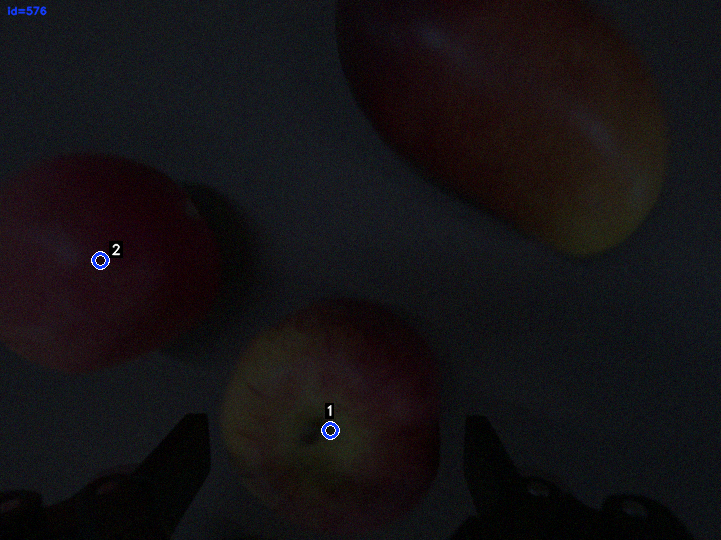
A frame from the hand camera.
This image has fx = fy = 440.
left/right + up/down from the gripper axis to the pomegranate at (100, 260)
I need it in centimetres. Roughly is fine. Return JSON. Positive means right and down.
{"right_cm": -7, "down_cm": -7}
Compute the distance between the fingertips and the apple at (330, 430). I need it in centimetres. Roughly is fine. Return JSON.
{"result_cm": 4}
